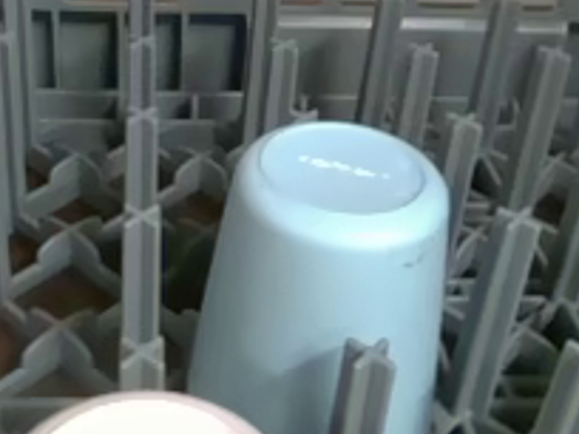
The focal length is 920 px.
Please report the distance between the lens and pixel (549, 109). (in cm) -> about 38.4 cm
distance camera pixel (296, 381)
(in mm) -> about 252 mm
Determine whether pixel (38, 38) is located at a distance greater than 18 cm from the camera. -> yes
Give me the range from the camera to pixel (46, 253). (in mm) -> about 347 mm
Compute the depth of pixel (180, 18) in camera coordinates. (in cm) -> about 44.9 cm
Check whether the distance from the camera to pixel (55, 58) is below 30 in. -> yes
